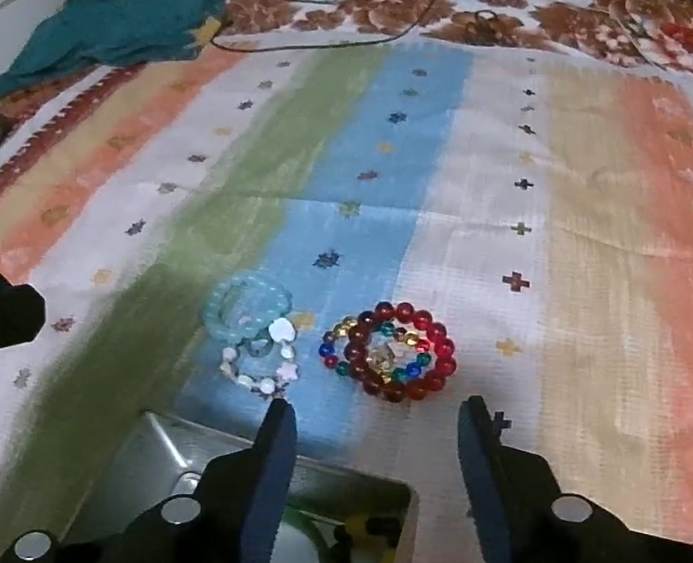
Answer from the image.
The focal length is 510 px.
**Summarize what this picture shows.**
Black gripper fingers and a metal container are in front of several beaded bracelets lying on a colorful striped cloth.

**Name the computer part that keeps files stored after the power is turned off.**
The storage drive, such as an SSD

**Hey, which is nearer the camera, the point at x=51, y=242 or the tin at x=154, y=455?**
The tin at x=154, y=455.

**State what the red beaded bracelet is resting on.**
The red beaded bracelet is resting on a striped cloth.

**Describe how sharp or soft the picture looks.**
Slightly soft and grainy

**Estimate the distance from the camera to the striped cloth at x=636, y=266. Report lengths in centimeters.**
34.9 centimeters.

